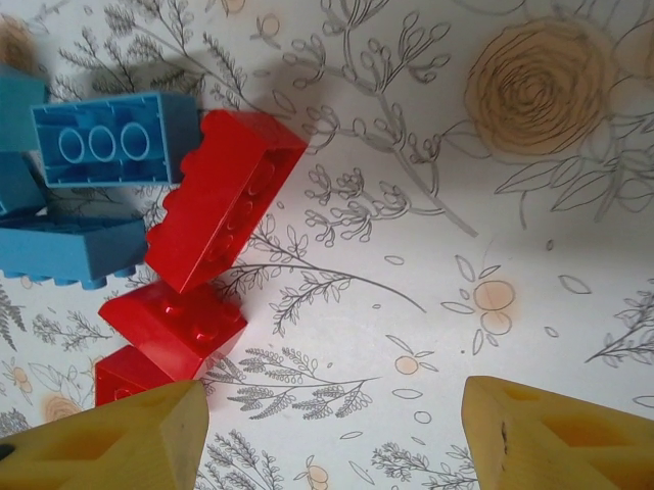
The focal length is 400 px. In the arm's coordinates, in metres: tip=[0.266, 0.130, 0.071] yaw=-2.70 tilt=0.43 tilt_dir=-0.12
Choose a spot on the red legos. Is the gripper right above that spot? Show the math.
Red legos: pixel (220, 214)
Where the gripper would land: (391, 307)
Gap right in the image ≈ -0.049 m
Gap up in the image ≈ 0.037 m
Image right, in the arm's axes = (cos(yaw), sin(yaw)) = (cos(-2.70), sin(-2.70)) = (-0.904, -0.427)
Image up, in the arm's axes = (-sin(yaw), cos(yaw)) = (0.427, -0.904)
Move = gap right × image right + gap up × image up = -0.049 × (-0.904, -0.427) + 0.037 × (0.427, -0.904) = (0.060, -0.013) m
New position = tip + move = (0.266, 0.130) + (0.060, -0.013) = (0.326, 0.117) m
Distance to move = √(0.060² + (-0.013)²) = 0.061 m
Lined up (within 0.02 m)? 0.061 ≥ 0.02, so no
